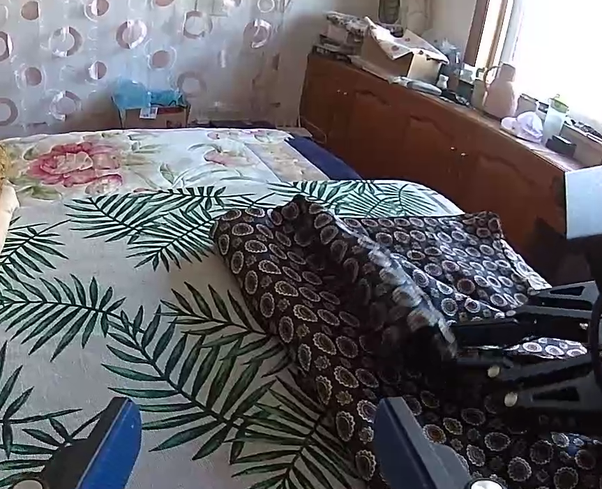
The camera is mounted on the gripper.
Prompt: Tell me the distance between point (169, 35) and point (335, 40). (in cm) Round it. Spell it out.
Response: Eighty-two centimetres.

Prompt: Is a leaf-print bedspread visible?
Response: Yes.

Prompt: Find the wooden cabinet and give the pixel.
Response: (441, 137)

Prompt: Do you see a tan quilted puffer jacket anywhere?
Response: No.

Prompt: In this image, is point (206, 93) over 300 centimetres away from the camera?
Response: No.

